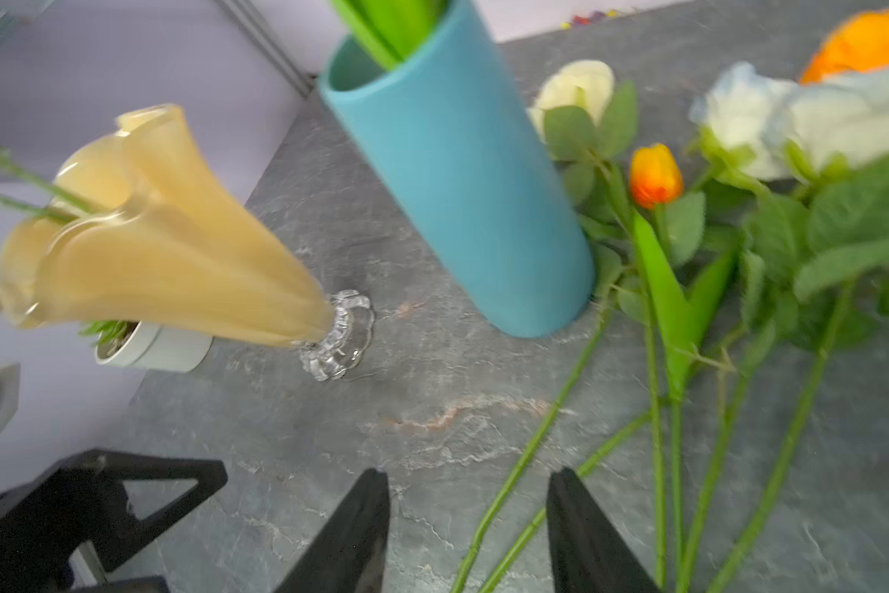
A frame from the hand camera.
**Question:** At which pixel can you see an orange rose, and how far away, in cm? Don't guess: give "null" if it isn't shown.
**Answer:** (870, 41), 23.5 cm

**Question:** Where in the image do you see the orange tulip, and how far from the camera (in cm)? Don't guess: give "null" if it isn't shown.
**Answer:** (656, 177), 26.5 cm

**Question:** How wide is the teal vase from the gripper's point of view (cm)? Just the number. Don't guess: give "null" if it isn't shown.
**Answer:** 7.3

